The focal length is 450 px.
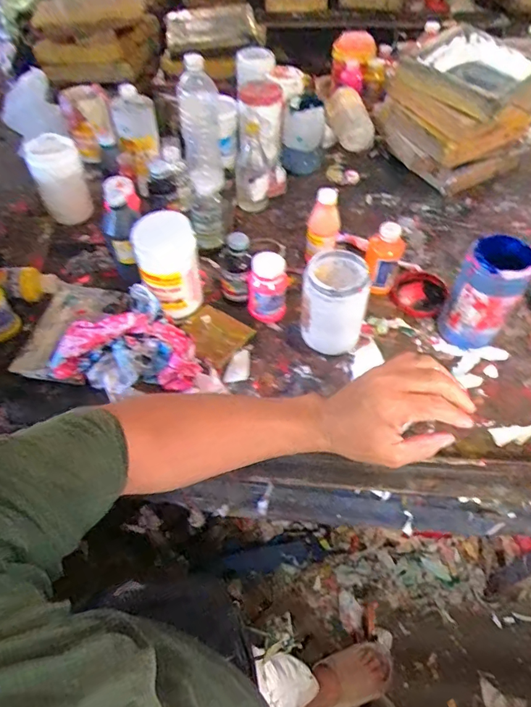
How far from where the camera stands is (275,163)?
1089mm

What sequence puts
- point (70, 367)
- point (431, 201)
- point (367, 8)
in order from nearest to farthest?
point (70, 367) → point (431, 201) → point (367, 8)

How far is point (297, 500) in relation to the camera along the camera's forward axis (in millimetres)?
771

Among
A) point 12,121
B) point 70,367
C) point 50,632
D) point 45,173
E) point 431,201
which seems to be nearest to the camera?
point 50,632

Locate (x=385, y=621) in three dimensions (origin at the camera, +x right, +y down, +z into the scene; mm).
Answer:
(363, 812, 1370)

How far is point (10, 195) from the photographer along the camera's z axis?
1.158 metres

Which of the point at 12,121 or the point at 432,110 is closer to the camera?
the point at 432,110

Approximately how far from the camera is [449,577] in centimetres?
137.7

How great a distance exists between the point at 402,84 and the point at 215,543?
4.547ft

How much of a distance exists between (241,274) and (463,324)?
367 millimetres

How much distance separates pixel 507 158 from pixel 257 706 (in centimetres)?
121.4

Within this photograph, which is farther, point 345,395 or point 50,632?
point 345,395

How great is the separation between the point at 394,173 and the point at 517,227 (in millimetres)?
305

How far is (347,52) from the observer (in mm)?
1316

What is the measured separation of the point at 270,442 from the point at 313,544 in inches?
45.64

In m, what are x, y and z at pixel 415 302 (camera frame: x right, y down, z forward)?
(0.270, -0.092, 0.814)

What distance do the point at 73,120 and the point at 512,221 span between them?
1.033 meters

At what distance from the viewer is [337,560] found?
1.448 meters

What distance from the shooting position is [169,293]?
746 mm

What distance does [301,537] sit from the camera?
58.92 inches

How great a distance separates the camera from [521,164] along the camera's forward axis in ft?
3.760

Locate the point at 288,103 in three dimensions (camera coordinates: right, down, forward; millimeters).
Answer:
(54, -578, 1049)

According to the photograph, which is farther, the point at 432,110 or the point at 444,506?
the point at 432,110
